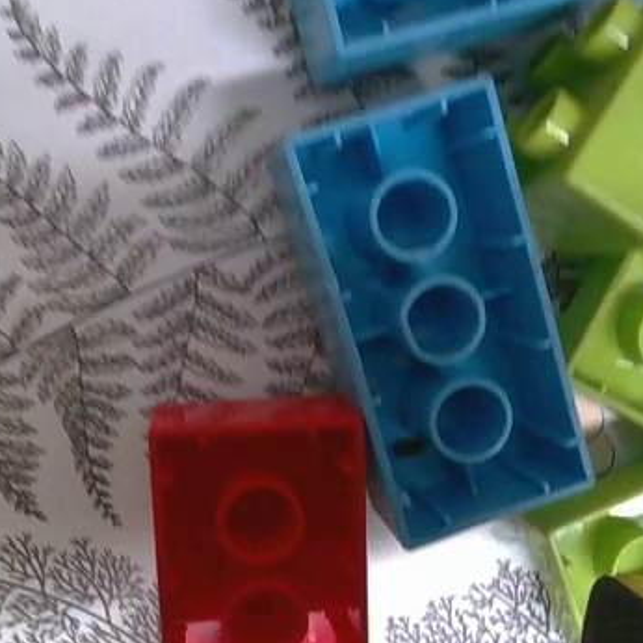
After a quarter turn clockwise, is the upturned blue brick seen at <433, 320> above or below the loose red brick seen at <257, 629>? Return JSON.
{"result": "below"}
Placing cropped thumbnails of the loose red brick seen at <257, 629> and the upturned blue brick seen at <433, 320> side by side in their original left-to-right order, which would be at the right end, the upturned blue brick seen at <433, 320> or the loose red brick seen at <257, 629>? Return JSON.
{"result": "the upturned blue brick"}
